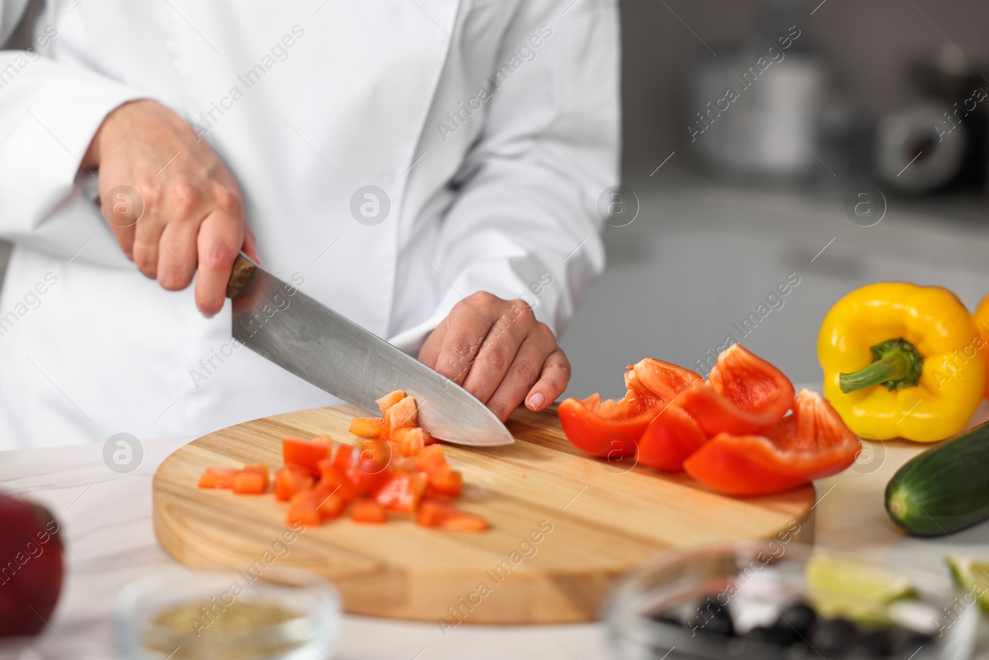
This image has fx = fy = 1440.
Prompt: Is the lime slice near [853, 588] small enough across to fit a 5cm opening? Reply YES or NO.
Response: YES.

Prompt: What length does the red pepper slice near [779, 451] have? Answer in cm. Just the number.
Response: 9.1

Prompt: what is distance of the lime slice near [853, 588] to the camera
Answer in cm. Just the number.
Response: 60.8

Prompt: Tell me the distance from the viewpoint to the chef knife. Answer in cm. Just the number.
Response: 89.6

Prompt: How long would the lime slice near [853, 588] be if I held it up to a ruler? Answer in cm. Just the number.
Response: 4.7

